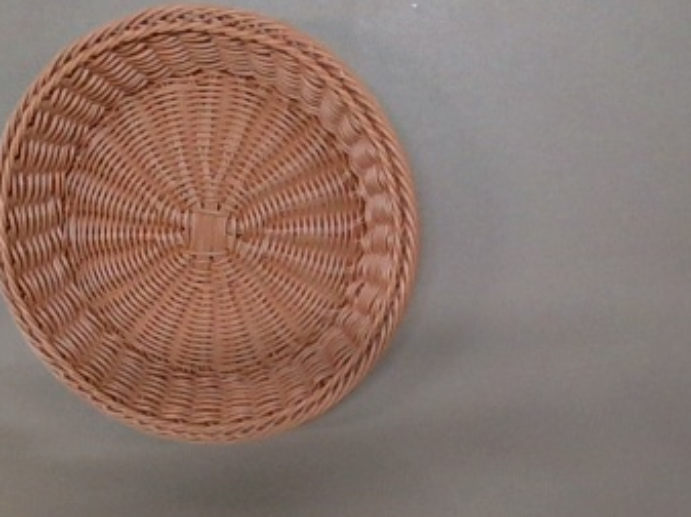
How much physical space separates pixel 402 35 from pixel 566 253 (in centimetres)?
19.6

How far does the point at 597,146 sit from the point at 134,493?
1.461ft

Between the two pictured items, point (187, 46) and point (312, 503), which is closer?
point (187, 46)

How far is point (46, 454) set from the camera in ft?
2.044

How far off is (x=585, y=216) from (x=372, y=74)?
18.5 cm

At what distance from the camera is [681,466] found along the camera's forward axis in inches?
24.12

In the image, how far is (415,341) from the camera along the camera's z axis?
604mm

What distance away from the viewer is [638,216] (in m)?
0.590

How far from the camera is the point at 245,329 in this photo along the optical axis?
1.948 ft

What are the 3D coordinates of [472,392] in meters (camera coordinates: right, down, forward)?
(0.098, 0.105, 0.609)

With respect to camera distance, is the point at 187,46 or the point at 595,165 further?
the point at 595,165

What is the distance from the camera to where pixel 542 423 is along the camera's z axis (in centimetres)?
61.1

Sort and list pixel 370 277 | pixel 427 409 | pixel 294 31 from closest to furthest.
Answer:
pixel 294 31
pixel 370 277
pixel 427 409

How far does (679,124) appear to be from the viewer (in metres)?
0.581

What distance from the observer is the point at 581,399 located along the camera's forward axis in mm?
608

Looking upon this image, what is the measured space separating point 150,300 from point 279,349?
0.337ft

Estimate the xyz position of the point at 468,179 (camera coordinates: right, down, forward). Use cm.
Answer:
(8.9, -5.6, 58.9)

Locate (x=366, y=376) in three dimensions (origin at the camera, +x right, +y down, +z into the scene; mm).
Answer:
(16, 92, 608)

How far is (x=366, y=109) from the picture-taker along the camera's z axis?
528 millimetres

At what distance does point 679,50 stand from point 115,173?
407 millimetres

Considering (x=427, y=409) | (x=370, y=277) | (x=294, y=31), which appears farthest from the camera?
(x=427, y=409)

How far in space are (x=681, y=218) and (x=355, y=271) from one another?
243 mm

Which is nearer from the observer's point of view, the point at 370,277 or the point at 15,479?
the point at 370,277
